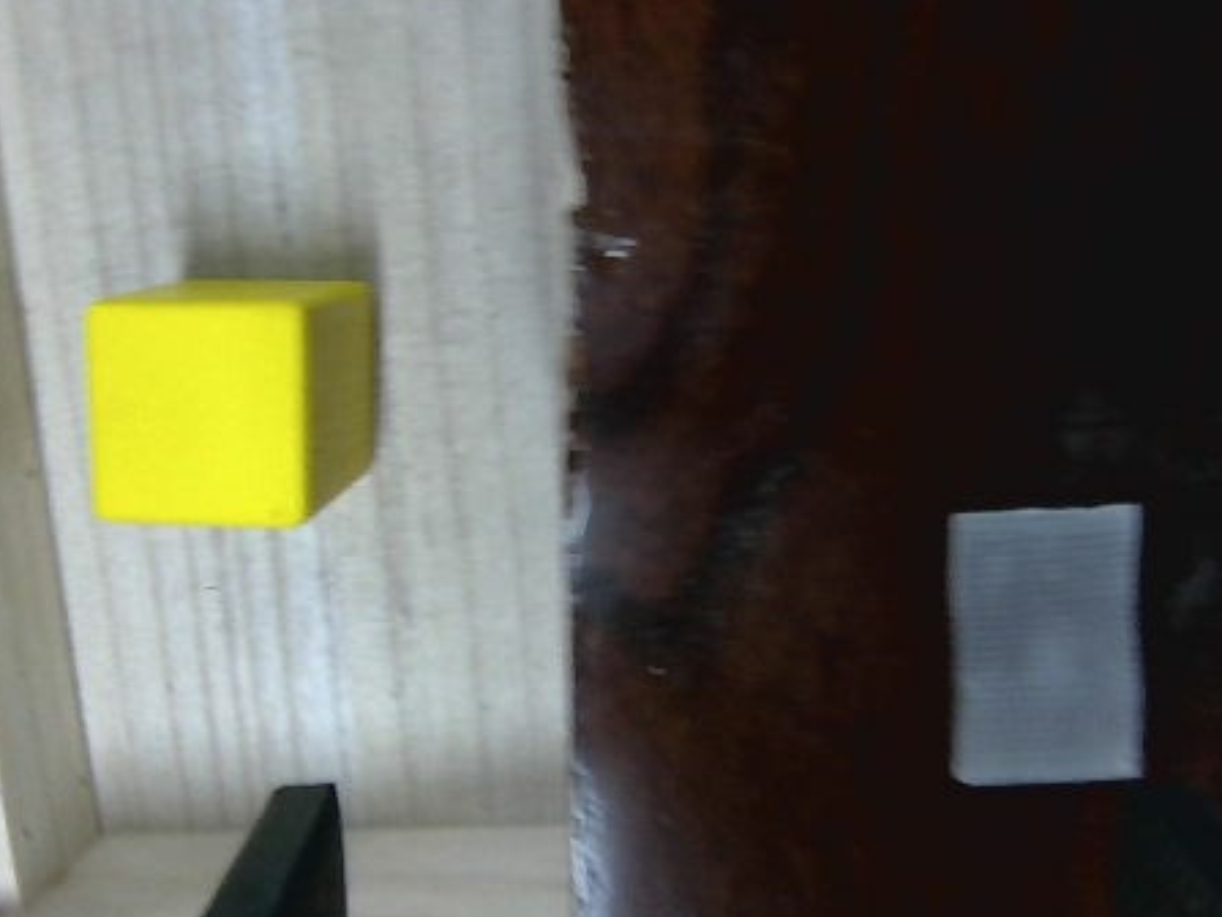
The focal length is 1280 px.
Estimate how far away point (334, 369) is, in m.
0.27
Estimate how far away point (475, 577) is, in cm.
31.1
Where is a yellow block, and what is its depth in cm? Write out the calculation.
Position in the image: (230, 388)
Opposite edges: (91, 403), (375, 403)
Size in the image = 375 - 91 = 284 px
True size ≈ 6.1 cm
Distance = focal length · true size / size in the image = 1280 · 6.1 / 284 = 27.5 cm
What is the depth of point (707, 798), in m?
0.22
